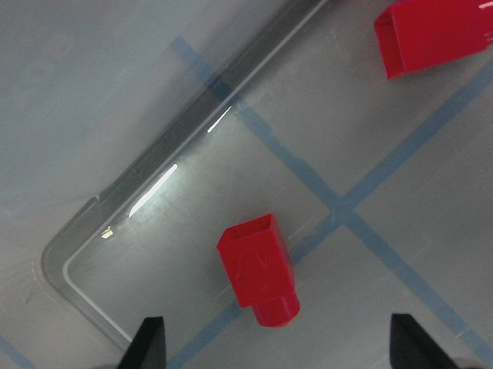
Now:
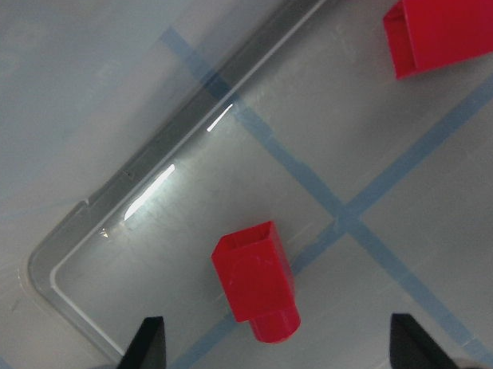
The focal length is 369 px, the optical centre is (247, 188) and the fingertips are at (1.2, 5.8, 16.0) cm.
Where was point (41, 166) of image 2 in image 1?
[61, 163]
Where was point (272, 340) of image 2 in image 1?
[273, 325]
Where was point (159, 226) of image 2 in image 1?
[167, 220]
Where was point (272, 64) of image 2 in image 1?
[271, 66]
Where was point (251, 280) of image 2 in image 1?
[254, 268]
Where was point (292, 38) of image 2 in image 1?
[290, 42]
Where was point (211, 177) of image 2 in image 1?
[215, 173]
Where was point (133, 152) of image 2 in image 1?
[141, 151]
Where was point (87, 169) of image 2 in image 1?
[99, 167]
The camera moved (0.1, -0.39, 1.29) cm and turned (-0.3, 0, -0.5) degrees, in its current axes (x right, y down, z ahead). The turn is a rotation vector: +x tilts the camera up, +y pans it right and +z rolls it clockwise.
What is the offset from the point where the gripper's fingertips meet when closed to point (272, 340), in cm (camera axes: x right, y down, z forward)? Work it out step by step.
In image 1: (273, 325)
Lens distortion: small
With the camera's turn undone = (273, 325) rotated by (0.3, 0, 0.5) degrees = (272, 323)
Parallax in y = 323 - 340 = -17 px
Pixels from centre = 323 - 188 = 135 px
Depth = (focal length · move down - pixels from centre · move ahead) / parallax = (369 · (-0.39) - 135 · 1.29) / (-17) = (-143.91 - 174.15) / (-17) = -318.06 / (-17) = 18.7 cm
Right of the camera = (x - centre x) · depth / focal length = (272 - 247) · 18.7 / 369 = 1.3 cm
Down from the camera = (y - centre y) · depth / focal length = (340 - 188) · 18.7 / 369 = 7.7 cm
Offset = (right, down, depth) - fingertips = (1.3, 7.7, 18.7) - (1.2, 5.8, 16.0) = (0.1, 1.9, 2.7) cm
Between the fingers? no
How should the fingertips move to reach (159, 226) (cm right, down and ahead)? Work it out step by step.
In image 1: (167, 220)
Lens distortion: small
With the camera's turn undone = (167, 220) rotated by (0.3, 0, 0.5) degrees = (167, 217)
Parallax in y = 217 - 226 = -9 px, too small to triangulate
Estimated depth ≈ 21.3 cm
Right of the camera = (x - centre x) · depth / focal length = (159 - 247) · 21.3 / 369 = -5.1 cm
Down from the camera = (y - centre y) · depth / focal length = (226 - 188) · 21.3 / 369 = 2.2 cm
Offset = (right, down, depth) - fingertips = (-5.1, 2.2, 21.3) - (1.2, 5.8, 16.0) = (-6.3, -3.6, 5.3) cm
Between the fingers? no
